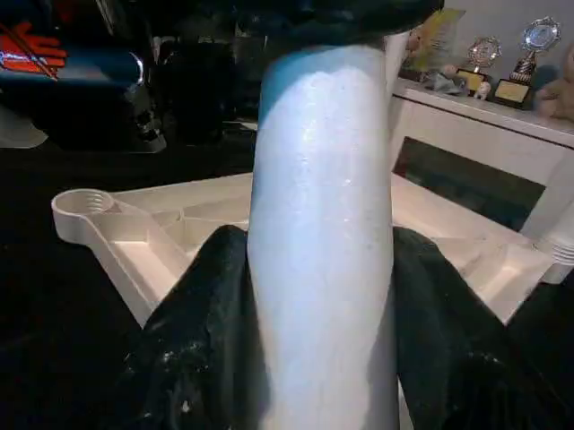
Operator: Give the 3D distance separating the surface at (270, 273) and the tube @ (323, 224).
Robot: 2 centimeters.
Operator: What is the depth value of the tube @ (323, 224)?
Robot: 9 centimeters.
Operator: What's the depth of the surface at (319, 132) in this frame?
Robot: 9 centimeters.
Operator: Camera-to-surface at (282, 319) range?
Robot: 8 centimeters.
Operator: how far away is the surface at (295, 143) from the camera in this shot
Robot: 10 centimeters.
